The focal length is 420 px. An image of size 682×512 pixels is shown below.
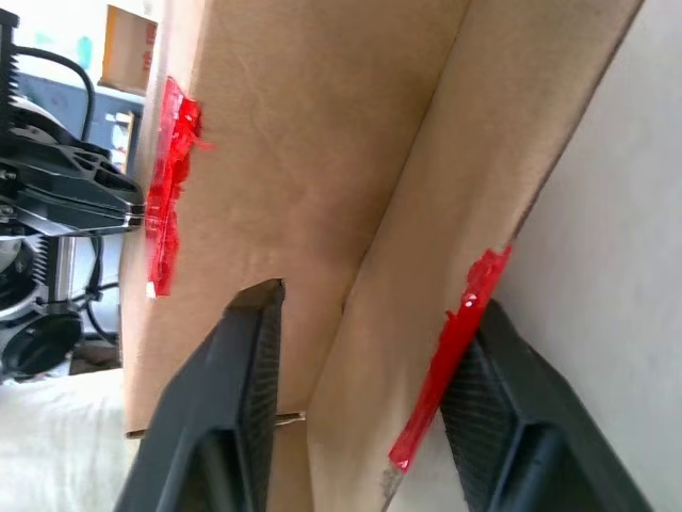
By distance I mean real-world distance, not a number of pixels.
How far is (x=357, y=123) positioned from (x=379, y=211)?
0.090 ft

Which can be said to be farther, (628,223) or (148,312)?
(148,312)

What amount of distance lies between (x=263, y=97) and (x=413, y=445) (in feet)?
0.228

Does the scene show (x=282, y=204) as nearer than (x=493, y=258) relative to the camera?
No

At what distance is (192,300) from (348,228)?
1.73 inches

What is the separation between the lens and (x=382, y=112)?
95mm

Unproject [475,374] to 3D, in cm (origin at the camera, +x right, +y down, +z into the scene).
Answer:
(2.2, 1.9, 6.6)

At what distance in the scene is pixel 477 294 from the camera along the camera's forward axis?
6.6 centimetres

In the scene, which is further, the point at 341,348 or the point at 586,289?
the point at 341,348

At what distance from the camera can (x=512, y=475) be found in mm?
62

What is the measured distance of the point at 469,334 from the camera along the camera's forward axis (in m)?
0.067

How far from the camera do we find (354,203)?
108 millimetres

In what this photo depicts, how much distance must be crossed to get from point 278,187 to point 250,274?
0.96 inches

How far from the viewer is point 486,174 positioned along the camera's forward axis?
6.6 centimetres

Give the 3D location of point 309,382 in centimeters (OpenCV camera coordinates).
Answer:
(-0.8, 4.3, 14.1)

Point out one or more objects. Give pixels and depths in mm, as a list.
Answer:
- red tape strip (452, 340): 68 mm

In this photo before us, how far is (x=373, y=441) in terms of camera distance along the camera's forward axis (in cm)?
8.7

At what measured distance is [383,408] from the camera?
0.281 ft
